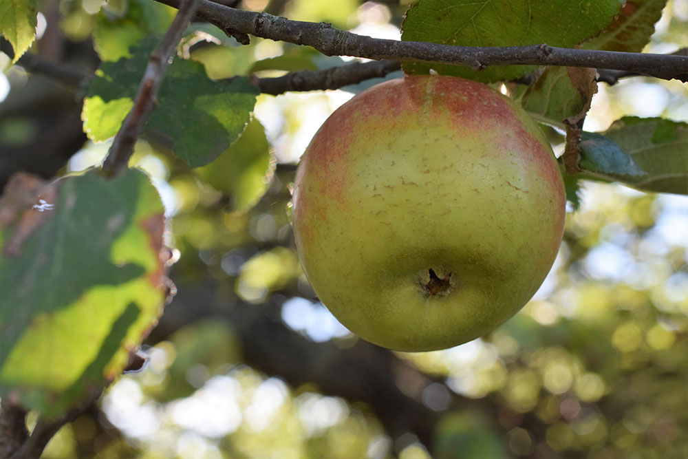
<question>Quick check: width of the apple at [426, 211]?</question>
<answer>Around 3.0 inches</answer>
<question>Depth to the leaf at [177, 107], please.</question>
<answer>Around 12.0 inches</answer>
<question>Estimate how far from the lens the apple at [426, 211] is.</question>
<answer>Around 9.4 inches</answer>
